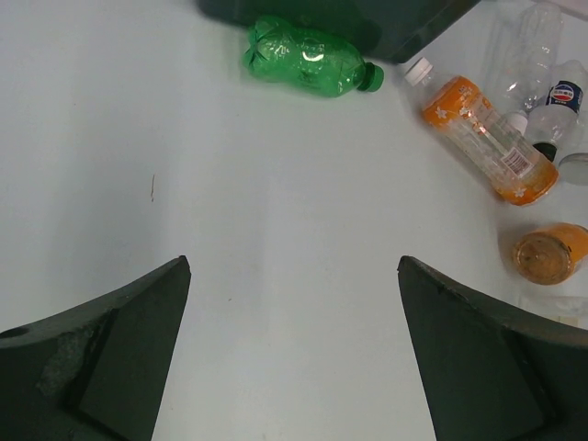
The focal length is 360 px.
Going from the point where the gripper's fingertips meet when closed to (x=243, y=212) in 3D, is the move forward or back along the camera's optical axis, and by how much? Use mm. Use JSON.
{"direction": "forward", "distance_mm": 197}

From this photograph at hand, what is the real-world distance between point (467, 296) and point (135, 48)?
1.210ft

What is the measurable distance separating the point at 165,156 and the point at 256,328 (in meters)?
0.18

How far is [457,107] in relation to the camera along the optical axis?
1.313 ft

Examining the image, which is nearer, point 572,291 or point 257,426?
point 257,426

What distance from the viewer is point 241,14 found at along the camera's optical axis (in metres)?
0.35

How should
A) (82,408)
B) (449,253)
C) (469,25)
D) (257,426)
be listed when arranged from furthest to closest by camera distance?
(469,25) > (449,253) > (257,426) > (82,408)

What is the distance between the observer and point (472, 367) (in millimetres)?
87

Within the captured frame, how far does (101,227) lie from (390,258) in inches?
11.25

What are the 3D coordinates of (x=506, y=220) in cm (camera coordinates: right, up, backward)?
(27.3, 0.3, -46.4)

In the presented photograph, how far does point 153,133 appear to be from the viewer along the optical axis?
333mm

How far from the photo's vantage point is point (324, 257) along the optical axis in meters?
0.37

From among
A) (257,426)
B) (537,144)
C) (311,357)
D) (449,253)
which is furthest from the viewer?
(537,144)

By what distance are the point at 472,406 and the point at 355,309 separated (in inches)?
11.16

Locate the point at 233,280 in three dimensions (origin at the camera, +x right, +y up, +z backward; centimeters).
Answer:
(-5.8, -5.3, -33.1)

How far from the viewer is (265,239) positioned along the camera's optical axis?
0.35 meters

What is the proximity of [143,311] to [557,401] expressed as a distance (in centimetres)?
10.1

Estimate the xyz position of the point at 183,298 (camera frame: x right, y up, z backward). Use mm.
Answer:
(-46, -30, -144)

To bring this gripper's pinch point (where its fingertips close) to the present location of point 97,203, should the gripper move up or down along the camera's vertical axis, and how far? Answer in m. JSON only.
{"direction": "up", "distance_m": 0.035}

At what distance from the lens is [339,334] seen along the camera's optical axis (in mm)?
356

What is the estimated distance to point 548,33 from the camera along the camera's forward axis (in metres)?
0.49

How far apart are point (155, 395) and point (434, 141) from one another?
0.43 m

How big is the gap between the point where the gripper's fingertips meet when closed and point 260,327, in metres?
0.20

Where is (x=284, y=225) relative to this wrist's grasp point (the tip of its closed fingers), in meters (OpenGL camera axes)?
(-0.011, 0.016, -0.209)

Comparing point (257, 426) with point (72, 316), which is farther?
point (257, 426)

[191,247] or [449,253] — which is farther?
[449,253]

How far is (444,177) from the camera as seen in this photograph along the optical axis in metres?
0.44
